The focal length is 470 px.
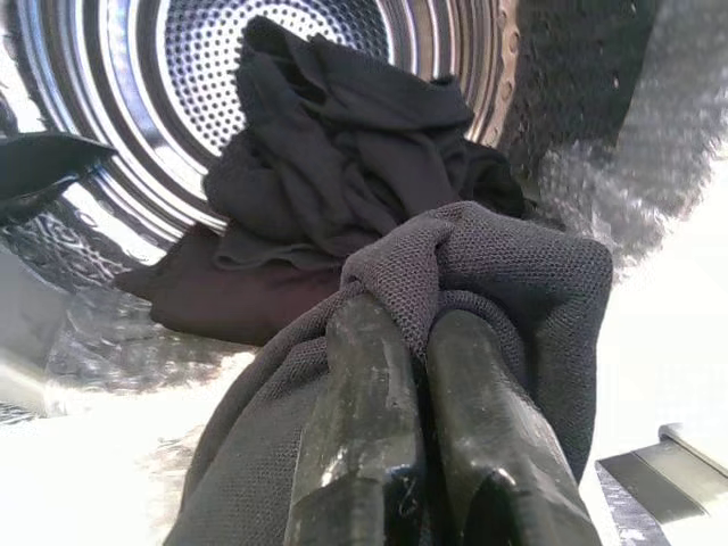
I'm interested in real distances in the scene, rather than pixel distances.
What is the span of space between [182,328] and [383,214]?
0.119 m

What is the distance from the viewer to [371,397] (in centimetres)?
6.1

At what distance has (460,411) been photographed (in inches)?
2.38

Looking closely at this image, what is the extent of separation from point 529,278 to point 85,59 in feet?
2.062

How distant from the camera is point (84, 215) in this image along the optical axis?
0.516 m

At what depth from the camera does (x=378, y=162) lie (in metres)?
0.251

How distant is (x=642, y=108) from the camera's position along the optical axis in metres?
0.269

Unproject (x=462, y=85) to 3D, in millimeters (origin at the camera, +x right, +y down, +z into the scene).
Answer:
(132, -259, 622)

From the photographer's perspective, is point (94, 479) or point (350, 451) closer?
point (350, 451)

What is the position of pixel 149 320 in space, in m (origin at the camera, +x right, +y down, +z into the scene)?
(-0.112, 0.024, 0.238)

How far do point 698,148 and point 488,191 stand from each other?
0.474 feet

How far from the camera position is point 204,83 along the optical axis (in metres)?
0.605

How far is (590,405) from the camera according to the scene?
91mm

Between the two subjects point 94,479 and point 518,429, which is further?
point 94,479

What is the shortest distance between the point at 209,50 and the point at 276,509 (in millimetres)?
644

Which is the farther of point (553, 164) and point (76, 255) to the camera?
point (76, 255)

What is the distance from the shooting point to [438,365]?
0.071 meters

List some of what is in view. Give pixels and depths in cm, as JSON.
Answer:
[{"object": "steel drum", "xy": [108, 126], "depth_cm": 55.3}]
